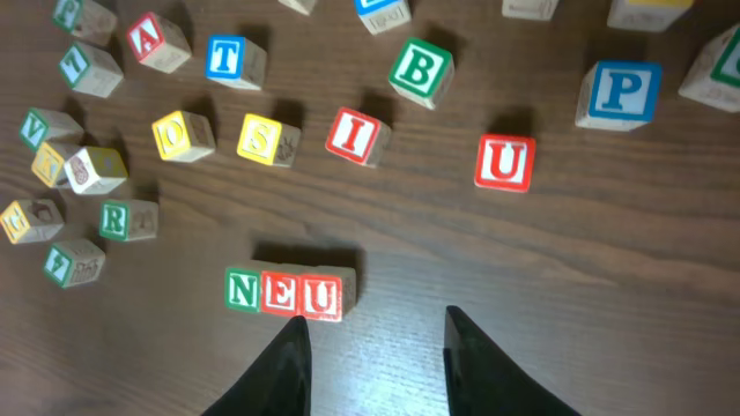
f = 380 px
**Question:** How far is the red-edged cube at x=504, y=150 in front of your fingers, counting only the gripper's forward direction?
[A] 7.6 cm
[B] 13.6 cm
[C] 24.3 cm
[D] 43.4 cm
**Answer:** [B]

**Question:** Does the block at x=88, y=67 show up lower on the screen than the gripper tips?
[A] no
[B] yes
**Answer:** [A]

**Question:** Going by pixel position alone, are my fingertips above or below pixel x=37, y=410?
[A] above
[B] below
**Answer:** [A]

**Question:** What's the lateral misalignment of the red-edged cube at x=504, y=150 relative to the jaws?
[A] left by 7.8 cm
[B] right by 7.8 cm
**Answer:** [B]

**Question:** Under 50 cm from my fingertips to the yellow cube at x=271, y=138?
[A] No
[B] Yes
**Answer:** [B]

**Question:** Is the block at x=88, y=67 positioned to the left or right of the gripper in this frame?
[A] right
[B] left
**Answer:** [B]

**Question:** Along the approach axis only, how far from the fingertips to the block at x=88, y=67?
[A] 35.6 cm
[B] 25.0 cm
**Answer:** [B]

